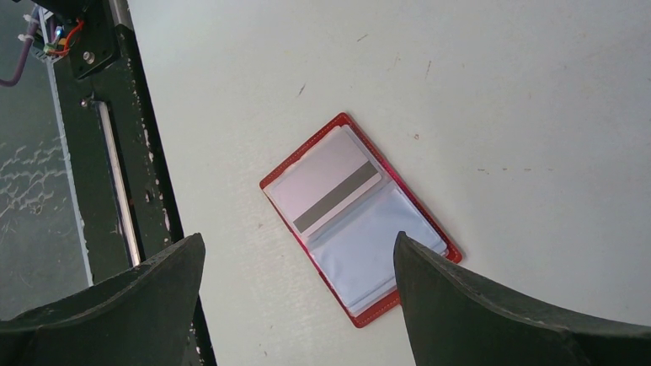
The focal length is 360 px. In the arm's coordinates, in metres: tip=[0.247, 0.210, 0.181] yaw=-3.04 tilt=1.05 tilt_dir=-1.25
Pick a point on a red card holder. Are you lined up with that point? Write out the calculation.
Red card holder: pixel (359, 219)
Spot straight below the gripper: (366, 244)
Gap right in the image: about -0.006 m
Gap up in the image: about 0.020 m
Image right, in the arm's axes = (cos(yaw), sin(yaw)) = (cos(-3.04), sin(-3.04)) = (-0.995, -0.101)
Image up, in the arm's axes = (-sin(yaw), cos(yaw)) = (0.101, -0.995)
Move = gap right * image right + gap up * image up = -0.006 * (-0.995, -0.101) + 0.020 * (0.101, -0.995) = (0.008, -0.019) m
New position = tip + move = (0.247, 0.210) + (0.008, -0.019) = (0.255, 0.191) m
Length of the move = sqrt(0.008^2 + (-0.019)^2) = 0.021 m
Lined up (within 0.02 m)? 0.021 >= 0.02, so no
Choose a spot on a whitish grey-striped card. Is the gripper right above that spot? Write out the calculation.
Whitish grey-striped card: pixel (323, 180)
Spot straight below the gripper: (366, 244)
Gap right in the image: about -0.037 m
Gap up in the image: about 0.054 m
Image right, in the arm's axes = (cos(yaw), sin(yaw)) = (cos(-3.04), sin(-3.04)) = (-0.995, -0.101)
Image up, in the arm's axes = (-sin(yaw), cos(yaw)) = (0.101, -0.995)
Move = gap right * image right + gap up * image up = -0.037 * (-0.995, -0.101) + 0.054 * (0.101, -0.995) = (0.042, -0.050) m
New position = tip + move = (0.247, 0.210) + (0.042, -0.050) = (0.289, 0.160) m
Length of the move = sqrt(0.042^2 + (-0.050)^2) = 0.065 m
Lined up (within 0.02 m)? 0.065 >= 0.02, so no
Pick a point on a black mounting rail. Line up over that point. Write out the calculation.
Black mounting rail: pixel (135, 152)
Spot straight below the gripper: (366, 244)
Gap right in the image: about -0.261 m
Gap up in the image: about 0.102 m
Image right, in the arm's axes = (cos(yaw), sin(yaw)) = (cos(-3.04), sin(-3.04)) = (-0.995, -0.101)
Image up, in the arm's axes = (-sin(yaw), cos(yaw)) = (0.101, -0.995)
Move = gap right * image right + gap up * image up = -0.261 * (-0.995, -0.101) + 0.102 * (0.101, -0.995) = (0.270, -0.075) m
New position = tip + move = (0.247, 0.210) + (0.270, -0.075) = (0.517, 0.135) m
Length of the move = sqrt(0.270^2 + (-0.075)^2) = 0.280 m
Lined up already (within 0.02 m)? 0.280 >= 0.02, so no
